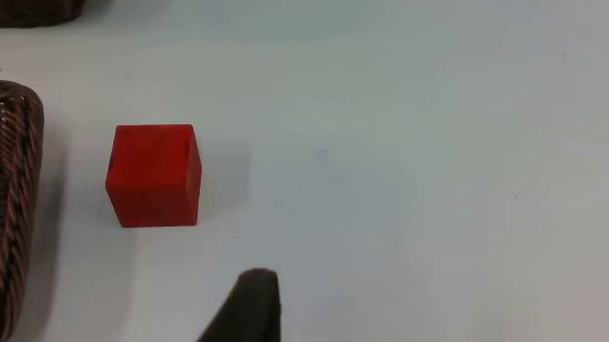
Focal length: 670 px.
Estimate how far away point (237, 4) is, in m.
0.59
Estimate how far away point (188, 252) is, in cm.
43.2
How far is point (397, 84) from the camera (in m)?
0.53
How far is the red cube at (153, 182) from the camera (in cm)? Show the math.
True size ≈ 6.6 cm
Edge pixels: (153, 126), (153, 225)
Size in pixels = 225 − 126 = 99 px
Distance = focal length × true size ÷ size in pixels = 670 × 6.6 ÷ 99 = 44.7 cm
